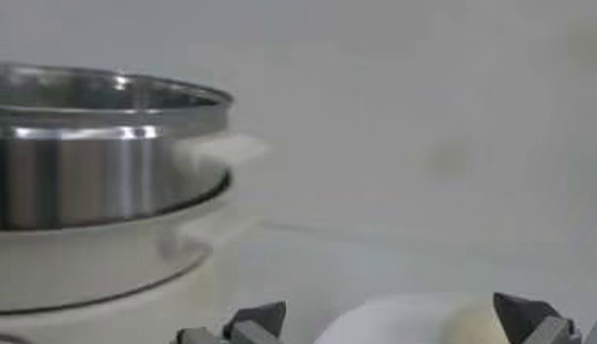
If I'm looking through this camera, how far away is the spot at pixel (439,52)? approximately 0.675 m
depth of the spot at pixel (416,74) approximately 0.688 m
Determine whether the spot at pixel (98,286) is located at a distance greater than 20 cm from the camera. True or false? true
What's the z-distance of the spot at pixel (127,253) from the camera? approximately 0.345 m
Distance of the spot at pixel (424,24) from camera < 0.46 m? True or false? false
